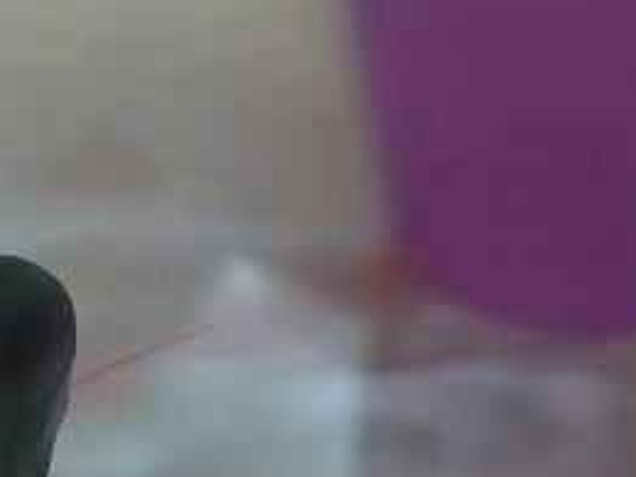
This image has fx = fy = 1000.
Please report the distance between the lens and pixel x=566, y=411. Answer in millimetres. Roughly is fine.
129
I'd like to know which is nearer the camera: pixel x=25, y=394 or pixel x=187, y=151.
pixel x=25, y=394
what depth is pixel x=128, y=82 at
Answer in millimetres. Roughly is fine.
191
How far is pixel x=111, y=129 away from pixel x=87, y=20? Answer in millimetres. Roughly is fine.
39
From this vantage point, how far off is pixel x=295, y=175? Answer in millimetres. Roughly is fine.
166
